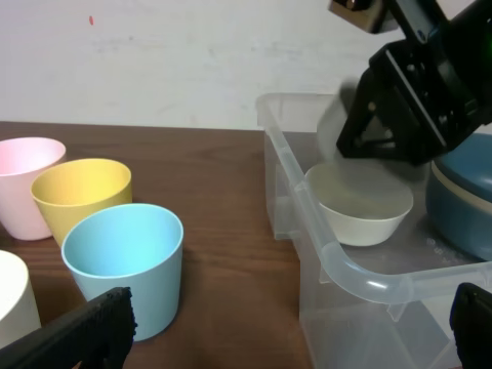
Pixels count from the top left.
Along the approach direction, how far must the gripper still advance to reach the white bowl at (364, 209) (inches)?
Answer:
9.7 inches
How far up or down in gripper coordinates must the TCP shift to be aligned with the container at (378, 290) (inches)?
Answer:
Down by 1.4 inches
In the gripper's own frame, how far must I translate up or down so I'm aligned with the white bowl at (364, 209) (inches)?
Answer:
Down by 4.4 inches
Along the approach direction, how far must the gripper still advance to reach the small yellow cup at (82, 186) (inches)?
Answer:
8.3 inches
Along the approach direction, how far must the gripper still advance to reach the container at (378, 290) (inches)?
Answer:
1.7 inches
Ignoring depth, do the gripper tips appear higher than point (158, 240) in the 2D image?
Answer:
No
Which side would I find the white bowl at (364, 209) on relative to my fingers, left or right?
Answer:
Right
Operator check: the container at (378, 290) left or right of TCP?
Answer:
Right
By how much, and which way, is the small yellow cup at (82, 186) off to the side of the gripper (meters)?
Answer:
Left by 0.193 meters
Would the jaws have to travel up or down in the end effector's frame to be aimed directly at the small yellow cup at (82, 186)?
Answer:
Down
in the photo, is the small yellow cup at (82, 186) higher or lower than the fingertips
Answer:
Higher
